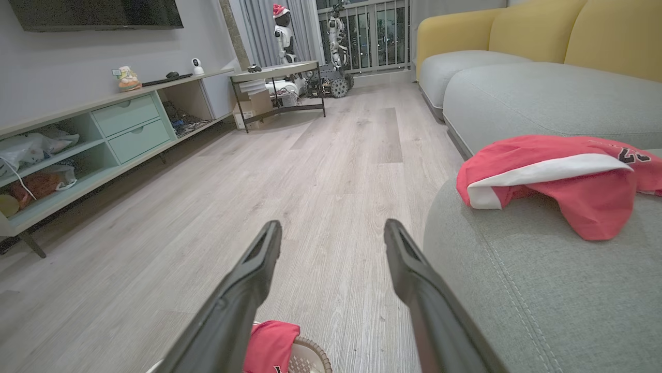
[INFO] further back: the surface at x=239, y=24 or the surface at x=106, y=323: The surface at x=239, y=24.
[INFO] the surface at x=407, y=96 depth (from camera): 2.68 metres.
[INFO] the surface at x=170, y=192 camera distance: 1.47 metres.
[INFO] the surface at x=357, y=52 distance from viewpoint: 3.76 metres.
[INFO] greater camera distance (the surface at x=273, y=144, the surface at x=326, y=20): The surface at x=326, y=20.
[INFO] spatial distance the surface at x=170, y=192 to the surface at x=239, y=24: 2.53 metres.
